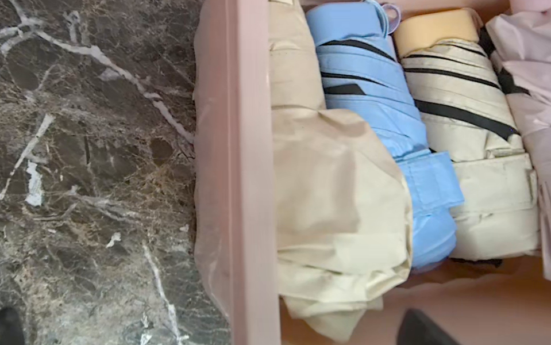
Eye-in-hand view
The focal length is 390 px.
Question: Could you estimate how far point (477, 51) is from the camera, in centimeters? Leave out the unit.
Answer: 27.6

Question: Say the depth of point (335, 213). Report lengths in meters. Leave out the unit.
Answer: 0.176

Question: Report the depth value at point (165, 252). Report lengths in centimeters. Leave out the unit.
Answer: 25.7

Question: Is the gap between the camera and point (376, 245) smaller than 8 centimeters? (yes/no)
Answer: No.

